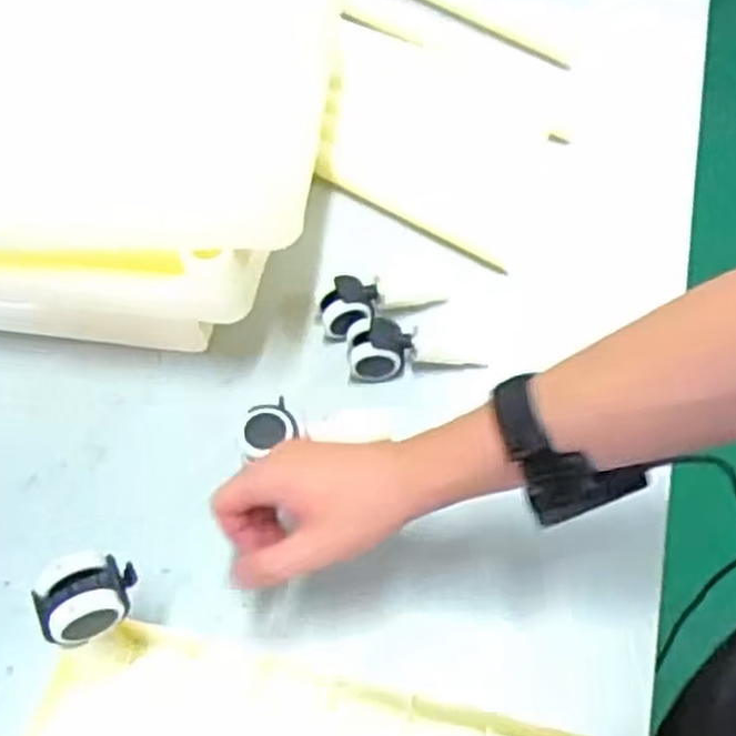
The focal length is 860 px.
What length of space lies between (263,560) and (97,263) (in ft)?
0.818

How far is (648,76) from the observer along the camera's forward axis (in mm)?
1100

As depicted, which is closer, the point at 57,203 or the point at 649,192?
the point at 57,203

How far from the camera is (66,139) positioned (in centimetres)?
84.0

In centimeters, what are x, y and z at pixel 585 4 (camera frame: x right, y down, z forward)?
(25.7, -42.9, 100.3)

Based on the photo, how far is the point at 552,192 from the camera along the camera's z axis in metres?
1.123

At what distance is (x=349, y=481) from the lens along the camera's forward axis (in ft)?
1.578

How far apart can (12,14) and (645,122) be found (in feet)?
2.544

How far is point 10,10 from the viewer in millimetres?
735

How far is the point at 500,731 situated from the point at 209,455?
27.1 centimetres

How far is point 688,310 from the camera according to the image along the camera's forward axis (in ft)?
1.307

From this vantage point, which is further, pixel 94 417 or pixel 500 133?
pixel 500 133

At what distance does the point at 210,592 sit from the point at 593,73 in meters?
0.796

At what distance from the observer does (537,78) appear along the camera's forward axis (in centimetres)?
103.6

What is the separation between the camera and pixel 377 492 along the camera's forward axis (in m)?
0.472

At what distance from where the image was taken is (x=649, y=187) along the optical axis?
1177 millimetres

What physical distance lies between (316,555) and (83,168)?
555 millimetres

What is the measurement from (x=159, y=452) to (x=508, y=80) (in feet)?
2.026

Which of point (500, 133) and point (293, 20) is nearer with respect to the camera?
point (293, 20)

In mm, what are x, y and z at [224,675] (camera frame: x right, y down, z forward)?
(-90, 194, 550)

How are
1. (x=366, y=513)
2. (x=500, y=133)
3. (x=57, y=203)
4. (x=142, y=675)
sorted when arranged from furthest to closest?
(x=500, y=133) > (x=57, y=203) > (x=142, y=675) > (x=366, y=513)

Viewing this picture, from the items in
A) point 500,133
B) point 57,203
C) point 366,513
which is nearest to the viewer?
point 366,513

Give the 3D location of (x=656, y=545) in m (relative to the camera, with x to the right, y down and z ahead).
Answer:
(0.199, 0.122, 0.593)
